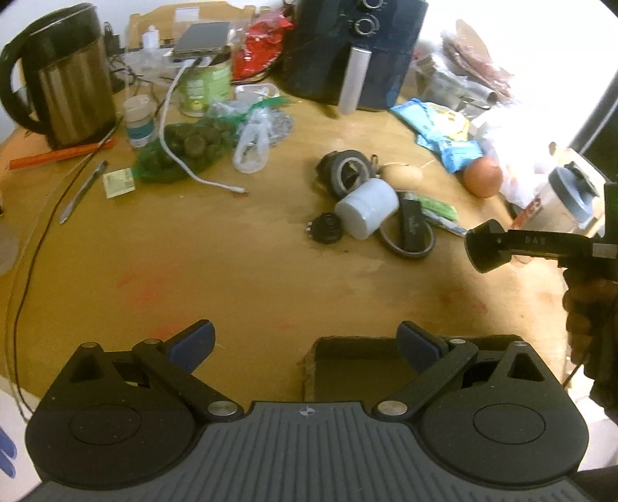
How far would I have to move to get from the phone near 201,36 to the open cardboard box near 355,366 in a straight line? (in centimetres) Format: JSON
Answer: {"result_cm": 50.5}
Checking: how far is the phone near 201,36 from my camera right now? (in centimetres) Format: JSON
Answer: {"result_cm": 32.8}
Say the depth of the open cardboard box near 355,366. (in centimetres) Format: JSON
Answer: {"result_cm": 27.3}
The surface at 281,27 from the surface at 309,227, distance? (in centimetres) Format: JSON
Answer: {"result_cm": 40.8}
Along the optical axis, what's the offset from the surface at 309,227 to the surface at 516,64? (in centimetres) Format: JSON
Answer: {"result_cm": 6.3}
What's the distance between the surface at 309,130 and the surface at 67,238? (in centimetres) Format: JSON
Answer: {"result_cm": 42.3}
